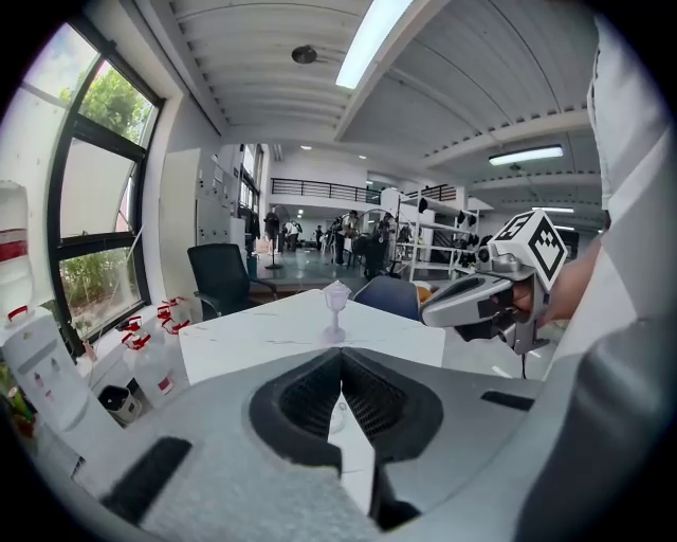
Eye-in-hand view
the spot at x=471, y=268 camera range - 272 cm
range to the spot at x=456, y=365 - 121 cm
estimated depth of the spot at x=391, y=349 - 44 cm
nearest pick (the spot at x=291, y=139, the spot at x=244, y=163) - The spot at x=291, y=139
